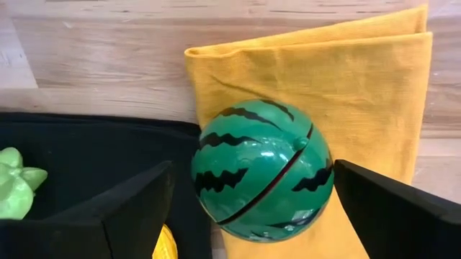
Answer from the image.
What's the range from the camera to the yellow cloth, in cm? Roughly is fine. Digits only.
12

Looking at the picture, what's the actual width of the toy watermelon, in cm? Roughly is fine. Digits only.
5

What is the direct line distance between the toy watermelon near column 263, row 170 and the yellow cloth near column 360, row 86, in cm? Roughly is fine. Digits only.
8

